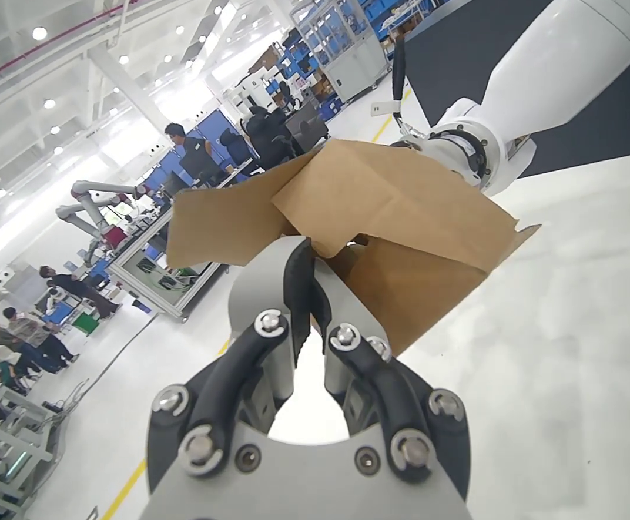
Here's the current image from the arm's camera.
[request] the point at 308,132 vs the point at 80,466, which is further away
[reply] point at 308,132
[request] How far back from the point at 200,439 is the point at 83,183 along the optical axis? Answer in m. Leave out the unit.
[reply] 2.51
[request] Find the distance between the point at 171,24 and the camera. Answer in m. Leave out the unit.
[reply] 5.50
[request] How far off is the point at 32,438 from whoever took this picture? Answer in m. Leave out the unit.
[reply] 2.46
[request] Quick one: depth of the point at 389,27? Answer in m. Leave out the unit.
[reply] 5.28
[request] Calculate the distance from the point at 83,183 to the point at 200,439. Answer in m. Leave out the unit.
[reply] 3.45
